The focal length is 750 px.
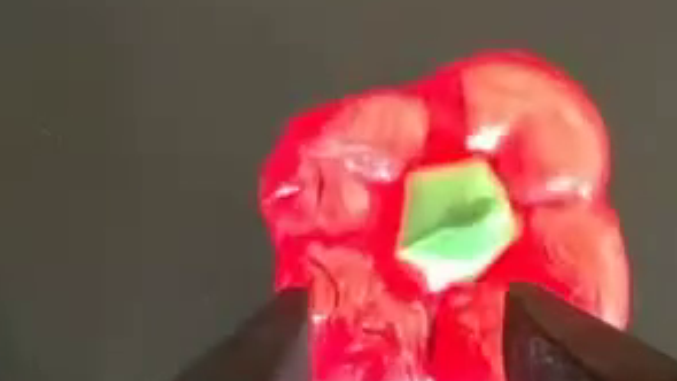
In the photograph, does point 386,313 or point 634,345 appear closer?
point 634,345

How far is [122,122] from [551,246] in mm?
133

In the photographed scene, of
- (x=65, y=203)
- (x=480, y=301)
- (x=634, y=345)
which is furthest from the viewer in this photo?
(x=65, y=203)

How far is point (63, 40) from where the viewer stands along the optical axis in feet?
0.705

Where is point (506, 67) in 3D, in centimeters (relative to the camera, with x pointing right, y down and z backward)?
(3.0, -2.2, -13.3)

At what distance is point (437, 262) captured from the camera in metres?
0.123

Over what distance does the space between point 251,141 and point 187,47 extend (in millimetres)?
33

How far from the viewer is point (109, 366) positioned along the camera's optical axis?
0.201 meters

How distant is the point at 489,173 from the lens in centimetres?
12.3

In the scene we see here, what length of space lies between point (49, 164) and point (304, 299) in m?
0.137

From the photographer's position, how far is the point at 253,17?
8.22 inches

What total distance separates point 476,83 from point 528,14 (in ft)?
0.260

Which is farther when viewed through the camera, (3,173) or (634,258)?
(3,173)

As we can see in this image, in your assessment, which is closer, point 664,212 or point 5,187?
point 664,212

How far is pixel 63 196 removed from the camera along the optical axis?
8.21 inches

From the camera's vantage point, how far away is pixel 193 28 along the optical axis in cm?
21.0

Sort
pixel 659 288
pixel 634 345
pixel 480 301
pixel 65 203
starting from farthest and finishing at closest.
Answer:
pixel 65 203 > pixel 659 288 > pixel 480 301 > pixel 634 345

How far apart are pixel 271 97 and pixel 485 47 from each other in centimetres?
5.9

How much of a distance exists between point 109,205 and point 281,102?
0.183ft

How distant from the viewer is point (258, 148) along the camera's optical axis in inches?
8.02

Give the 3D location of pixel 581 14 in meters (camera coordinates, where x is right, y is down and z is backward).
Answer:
(0.064, -0.046, -0.198)

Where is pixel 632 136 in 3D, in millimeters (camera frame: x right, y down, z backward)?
(75, -14, -192)

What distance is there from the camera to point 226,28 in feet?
0.687
